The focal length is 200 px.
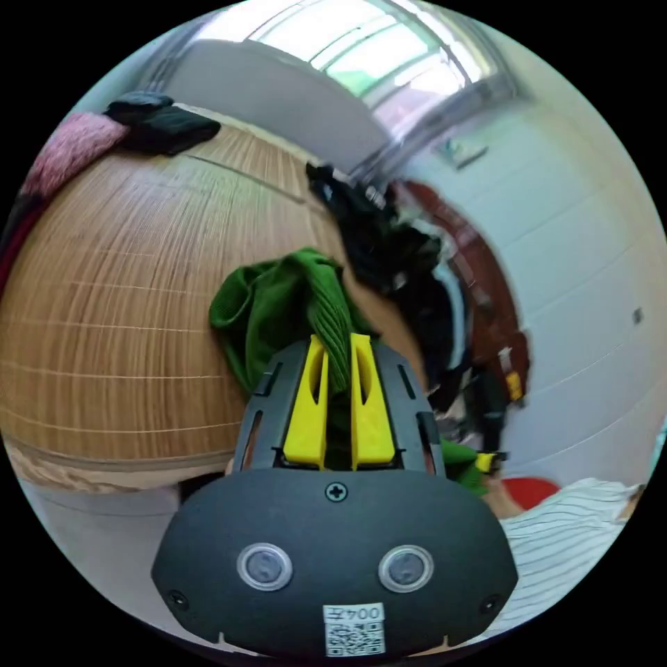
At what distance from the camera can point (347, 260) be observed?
667 mm

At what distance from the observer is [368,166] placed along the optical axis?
6.857ft

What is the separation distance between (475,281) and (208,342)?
2.05 m

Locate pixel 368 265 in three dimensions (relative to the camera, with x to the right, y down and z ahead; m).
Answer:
(0.126, -0.305, 0.754)

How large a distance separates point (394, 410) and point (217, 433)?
0.23 m

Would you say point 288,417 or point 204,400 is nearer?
point 288,417

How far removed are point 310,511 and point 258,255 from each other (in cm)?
43.7

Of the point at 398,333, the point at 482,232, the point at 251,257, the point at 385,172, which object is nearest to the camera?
the point at 251,257

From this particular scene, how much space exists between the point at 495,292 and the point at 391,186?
1.89 metres

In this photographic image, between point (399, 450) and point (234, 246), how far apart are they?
1.400 feet

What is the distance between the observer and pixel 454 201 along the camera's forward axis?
1695 mm

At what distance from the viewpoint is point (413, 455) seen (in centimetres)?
6.1

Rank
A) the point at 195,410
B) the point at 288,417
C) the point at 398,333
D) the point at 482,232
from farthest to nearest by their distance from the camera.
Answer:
1. the point at 482,232
2. the point at 398,333
3. the point at 195,410
4. the point at 288,417

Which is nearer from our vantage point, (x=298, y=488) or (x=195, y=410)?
(x=298, y=488)

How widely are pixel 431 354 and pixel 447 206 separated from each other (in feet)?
6.50

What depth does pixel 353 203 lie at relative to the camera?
0.80 metres

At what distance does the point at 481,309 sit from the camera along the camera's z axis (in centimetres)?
139.2

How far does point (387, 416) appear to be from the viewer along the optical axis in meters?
0.08

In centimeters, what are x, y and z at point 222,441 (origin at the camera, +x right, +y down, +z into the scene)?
(-14.2, 12.4, 19.8)

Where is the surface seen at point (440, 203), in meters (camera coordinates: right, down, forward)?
(1.205, -1.603, 1.755)

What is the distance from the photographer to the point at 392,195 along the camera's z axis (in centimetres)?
204.4

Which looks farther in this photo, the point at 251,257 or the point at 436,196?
the point at 436,196

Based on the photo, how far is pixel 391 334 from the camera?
691mm
